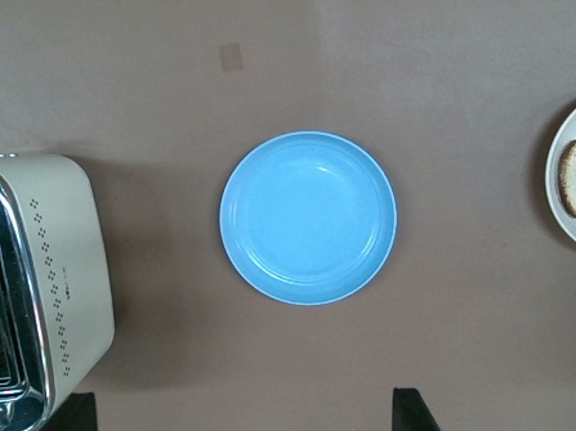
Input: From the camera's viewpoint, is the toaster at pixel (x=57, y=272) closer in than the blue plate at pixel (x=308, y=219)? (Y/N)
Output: Y
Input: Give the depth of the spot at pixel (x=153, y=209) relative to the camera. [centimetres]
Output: 58.5 centimetres
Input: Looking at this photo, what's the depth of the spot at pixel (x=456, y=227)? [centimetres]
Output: 59.0 centimetres
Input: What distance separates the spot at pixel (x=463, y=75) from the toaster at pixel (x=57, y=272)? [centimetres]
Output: 47.4 centimetres
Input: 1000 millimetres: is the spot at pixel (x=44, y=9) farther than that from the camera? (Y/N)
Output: N
